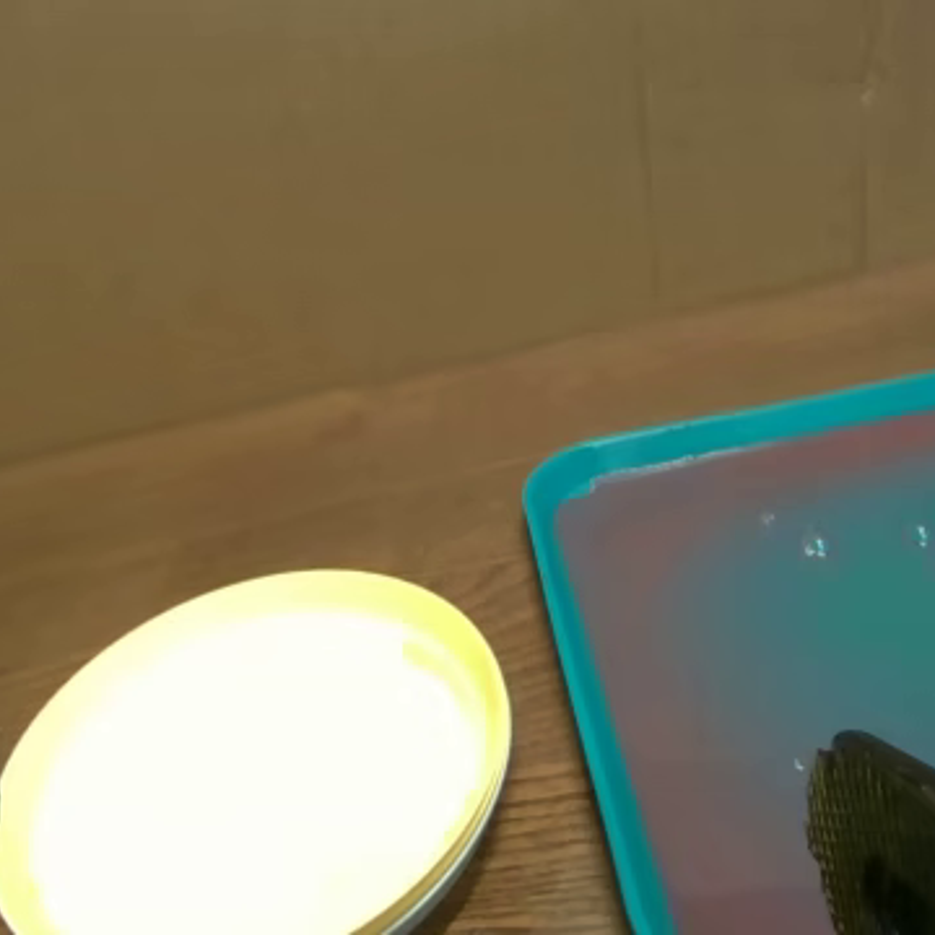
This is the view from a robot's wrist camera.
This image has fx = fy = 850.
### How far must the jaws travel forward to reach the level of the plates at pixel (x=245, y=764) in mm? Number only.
166

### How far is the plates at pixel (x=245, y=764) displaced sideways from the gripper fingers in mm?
61 left

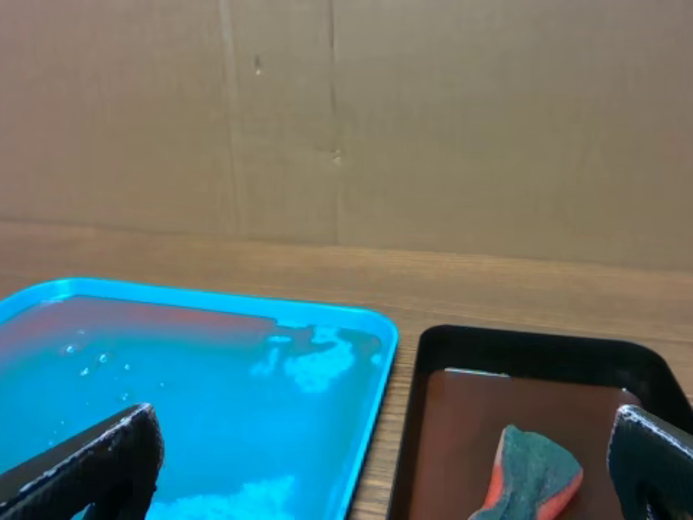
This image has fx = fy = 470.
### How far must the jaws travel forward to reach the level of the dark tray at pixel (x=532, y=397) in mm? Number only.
222

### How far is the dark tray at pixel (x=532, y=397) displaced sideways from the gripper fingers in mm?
117 right

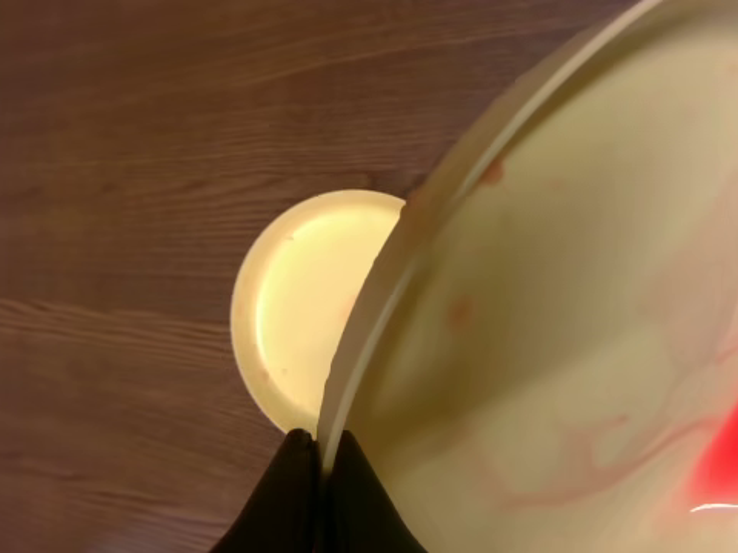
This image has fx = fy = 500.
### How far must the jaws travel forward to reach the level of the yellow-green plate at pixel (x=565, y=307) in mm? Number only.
29

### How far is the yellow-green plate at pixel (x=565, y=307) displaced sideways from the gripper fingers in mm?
57 right

